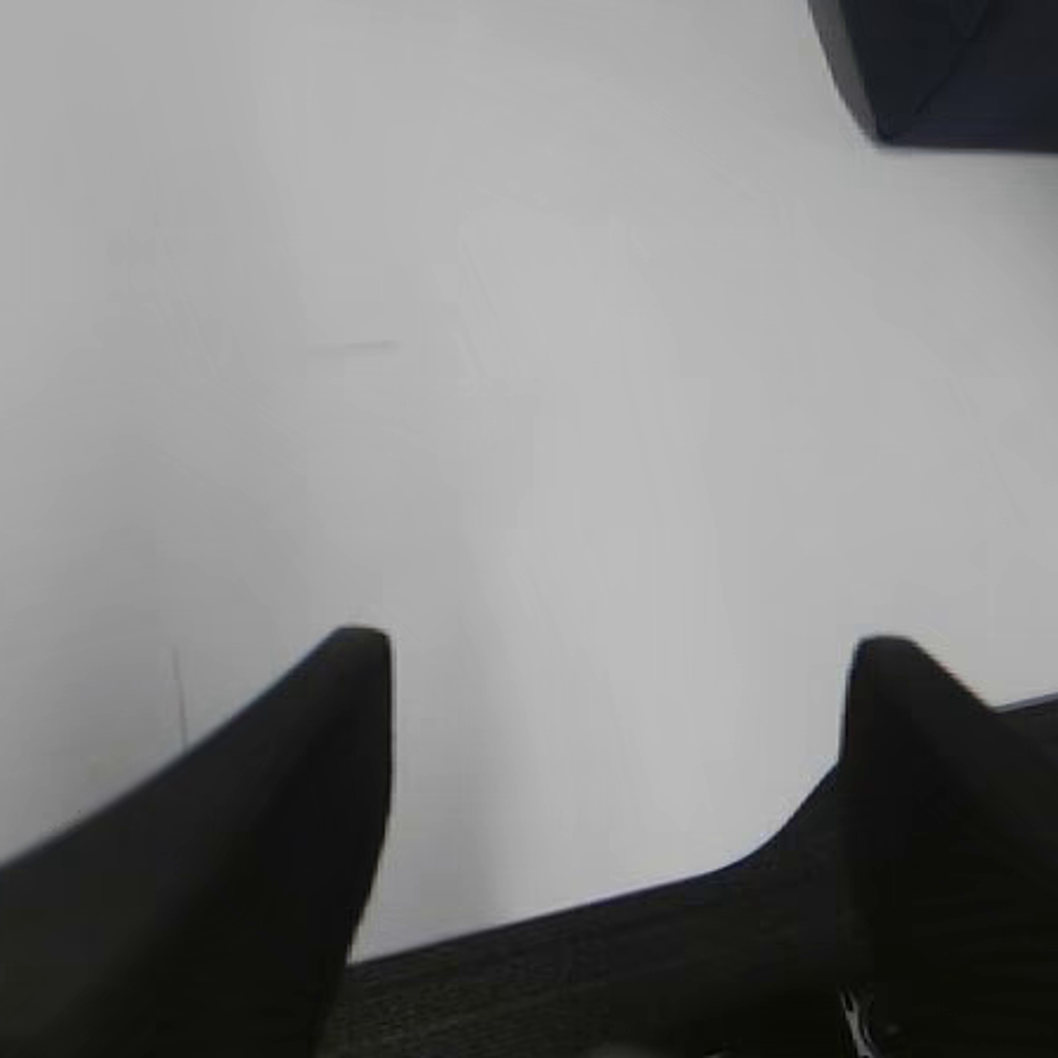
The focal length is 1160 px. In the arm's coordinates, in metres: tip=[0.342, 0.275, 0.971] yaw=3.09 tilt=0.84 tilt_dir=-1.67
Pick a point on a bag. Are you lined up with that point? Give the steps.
Bag: at (1000, 36)
Going straight down, the gripper lands at: (549, 1016)
Gap right in the picture ≈ 0.130 m
Gap up in the picture ≈ 0.268 m
Picture right, in the arm's axes = (cos(yaw), sin(yaw)) = (cos(3.09), sin(3.09)) = (-0.999, 0.052)
Picture up, in the arm's axes = (-sin(yaw), cos(yaw)) = (-0.052, -0.999)
Move = gap right · picture right + gap up · picture up = 0.130 · (-0.999, 0.052) + 0.268 · (-0.052, -0.999) = (-0.144, -0.261) m
Target = tip + move = (0.342, 0.275) + (-0.144, -0.261) = (0.198, 0.014) m
Length of the move = √((-0.144)² + (-0.261)²) = 0.298 m
Lined up (within 0.02 m)? 0.298 ≥ 0.02, so no
